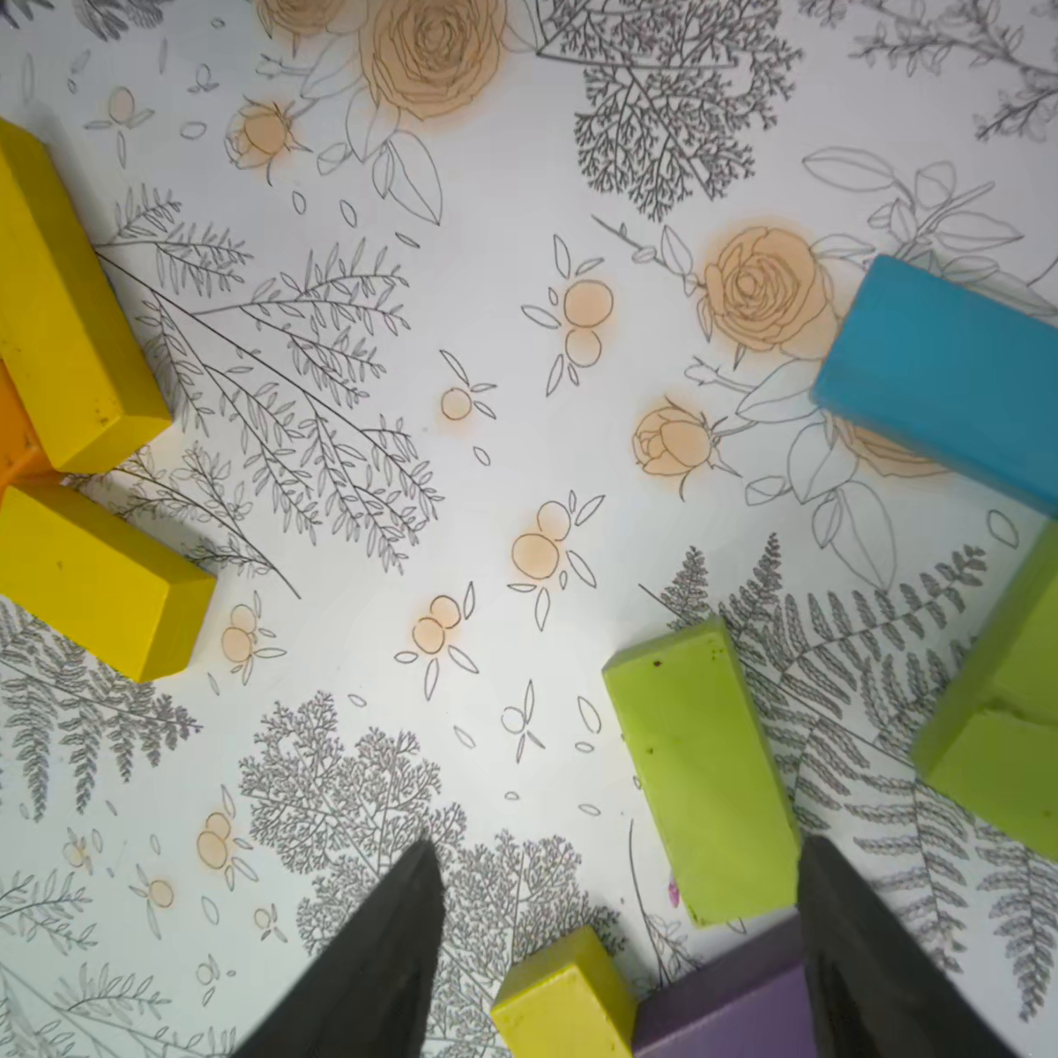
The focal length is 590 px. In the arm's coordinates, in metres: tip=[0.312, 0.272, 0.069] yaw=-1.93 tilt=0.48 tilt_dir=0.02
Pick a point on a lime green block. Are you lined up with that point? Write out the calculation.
Lime green block: pixel (676, 681)
Where the gripper would land: (648, 766)
Error right in the picture ≈ 0.007 m
Error up in the picture ≈ 0.019 m
Picture right, in the arm's axes = (cos(yaw), sin(yaw)) = (cos(-1.93), sin(-1.93)) = (-0.352, -0.936)
Picture up, in the arm's axes = (-sin(yaw), cos(yaw)) = (0.936, -0.352)
Move = error right × picture right + error up × picture up = 0.007 × (-0.352, -0.936) + 0.019 × (0.936, -0.352) = (0.015, -0.013) m
Goal = tip + move = (0.312, 0.272) + (0.015, -0.013) = (0.327, 0.259) m
Distance to move = √(0.015² + (-0.013)²) = 0.01985 m
Lined up (within 0.02 m)? 0.01985 < 0.02, so yes
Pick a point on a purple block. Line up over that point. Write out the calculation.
Purple block: pixel (735, 1011)
Where the gripper would land: (648, 766)
Error right in the picture ≈ 0.020 m
Error up in the picture ≈ -0.054 m
Picture right, in the arm's axes = (cos(yaw), sin(yaw)) = (cos(-1.93), sin(-1.93)) = (-0.352, -0.936)
Picture up, in the arm's axes = (-sin(yaw), cos(yaw)) = (0.936, -0.352)
Move = error right × picture right + error up × picture up = 0.020 × (-0.352, -0.936) + (-0.054) × (0.936, -0.352) = (-0.058, 0.000) m
Goal = tip + move = (0.312, 0.272) + (-0.058, 0.000) = (0.254, 0.272) m
Distance to move = √((-0.058)² + 0.000²) = 0.058 m
Lined up already (within 0.02 m)? 0.058 ≥ 0.02, so no
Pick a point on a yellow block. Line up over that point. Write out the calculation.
Yellow block: pixel (65, 339)
Where the gripper would land: (648, 766)
Error right in the picture ≈ -0.158 m
Error up in the picture ≈ 0.098 m
Picture right, in the arm's axes = (cos(yaw), sin(yaw)) = (cos(-1.93), sin(-1.93)) = (-0.352, -0.936)
Picture up, in the arm's axes = (-sin(yaw), cos(yaw)) = (0.936, -0.352)
Move = error right × picture right + error up × picture up = -0.158 × (-0.352, -0.936) + 0.098 × (0.936, -0.352) = (0.147, 0.113) m
Goal = tip + move = (0.312, 0.272) + (0.147, 0.113) = (0.459, 0.385) m
Distance to move = √(0.147² + 0.113²) = 0.185 m
Lined up already (within 0.02 m)? 0.185 ≥ 0.02, so no
